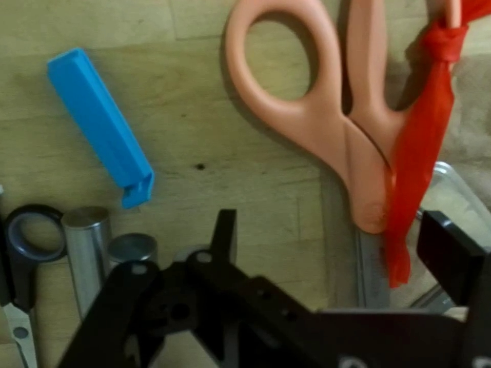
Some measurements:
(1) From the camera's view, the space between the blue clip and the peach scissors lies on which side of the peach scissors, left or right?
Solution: left
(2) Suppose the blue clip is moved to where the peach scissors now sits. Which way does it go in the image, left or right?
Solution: right
